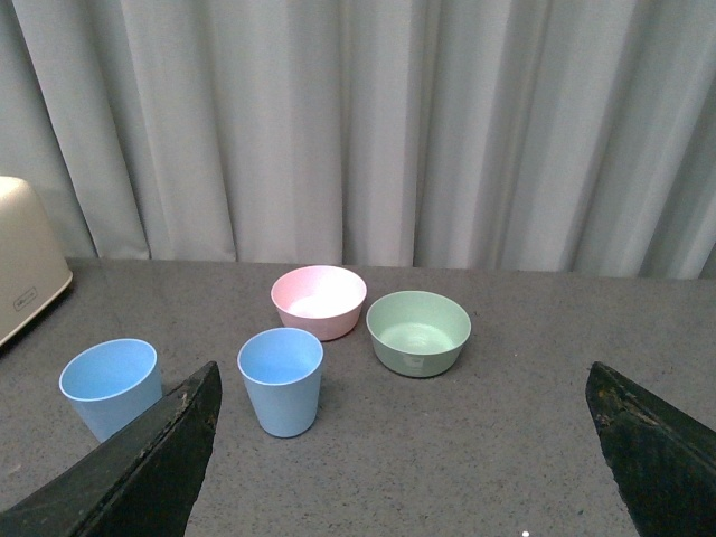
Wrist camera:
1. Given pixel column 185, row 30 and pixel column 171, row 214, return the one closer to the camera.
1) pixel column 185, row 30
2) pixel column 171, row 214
1
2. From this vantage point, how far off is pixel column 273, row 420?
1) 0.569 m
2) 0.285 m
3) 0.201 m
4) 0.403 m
4
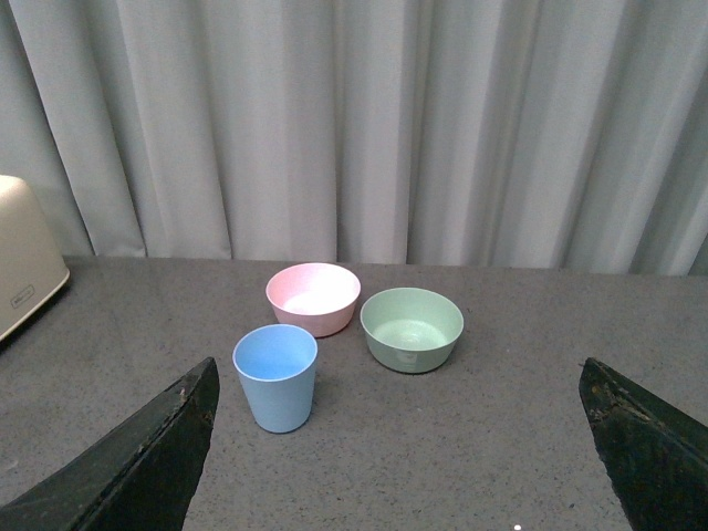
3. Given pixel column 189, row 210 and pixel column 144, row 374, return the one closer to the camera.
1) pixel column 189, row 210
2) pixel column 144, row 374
2
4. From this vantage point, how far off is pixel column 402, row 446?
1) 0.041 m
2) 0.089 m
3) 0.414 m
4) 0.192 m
3
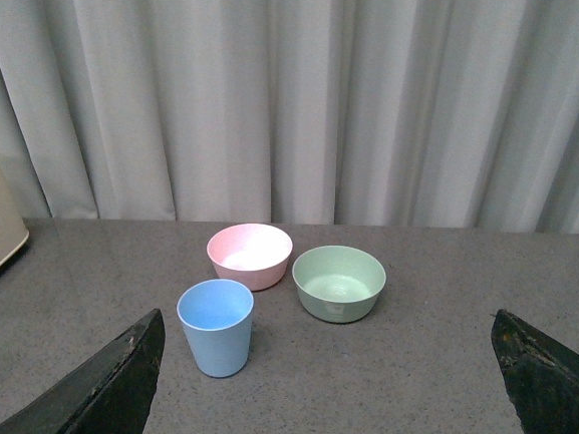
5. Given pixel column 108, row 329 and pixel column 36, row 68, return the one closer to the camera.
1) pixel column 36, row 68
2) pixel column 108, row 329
2
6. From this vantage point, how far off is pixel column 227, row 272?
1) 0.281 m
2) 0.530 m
2
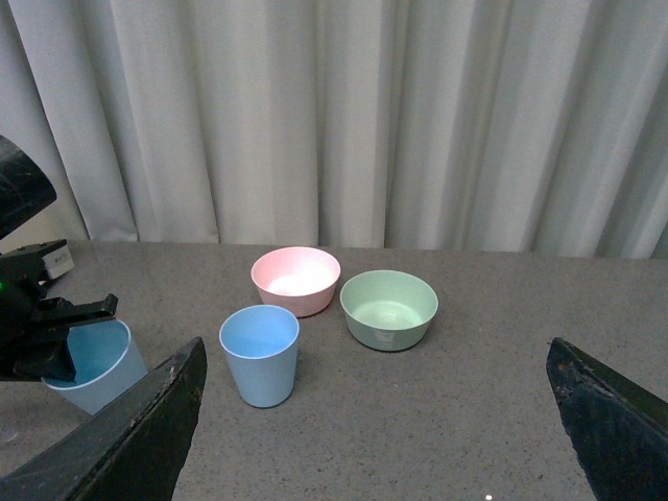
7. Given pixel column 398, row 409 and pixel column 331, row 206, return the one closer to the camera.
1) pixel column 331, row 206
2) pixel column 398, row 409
2
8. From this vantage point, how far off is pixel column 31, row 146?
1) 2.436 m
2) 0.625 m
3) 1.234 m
2
